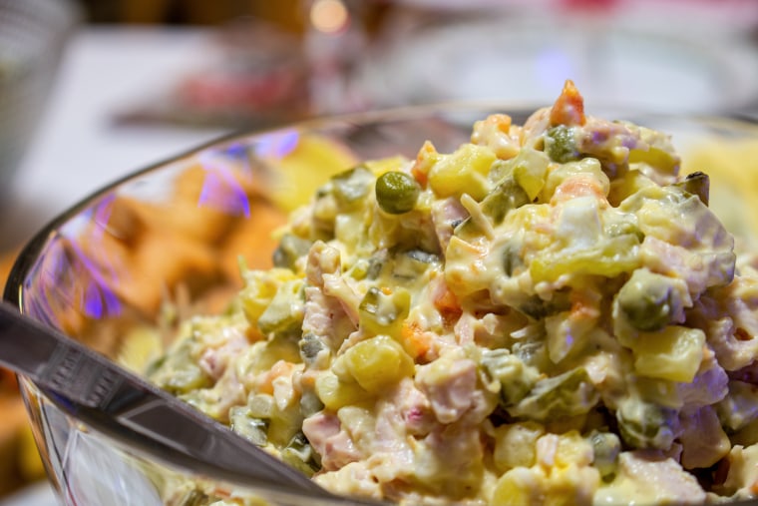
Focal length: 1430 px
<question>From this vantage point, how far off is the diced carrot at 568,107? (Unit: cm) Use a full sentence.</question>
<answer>Seen from the camera, the diced carrot at 568,107 lies at a depth of 26.9 cm.</answer>
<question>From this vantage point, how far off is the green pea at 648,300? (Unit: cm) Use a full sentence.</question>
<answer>Seen from the camera, the green pea at 648,300 lies at a depth of 23.4 cm.</answer>
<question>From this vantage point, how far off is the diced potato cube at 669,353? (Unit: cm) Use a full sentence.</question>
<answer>Seen from the camera, the diced potato cube at 669,353 lies at a depth of 23.8 cm.</answer>
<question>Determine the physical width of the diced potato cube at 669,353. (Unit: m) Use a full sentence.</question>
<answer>The diced potato cube at 669,353 is approximately 0.009 m in width.</answer>
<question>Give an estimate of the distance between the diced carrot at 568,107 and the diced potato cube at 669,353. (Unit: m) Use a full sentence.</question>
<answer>From the diced carrot at 568,107 to the diced potato cube at 669,353 it is 0.055 m.</answer>
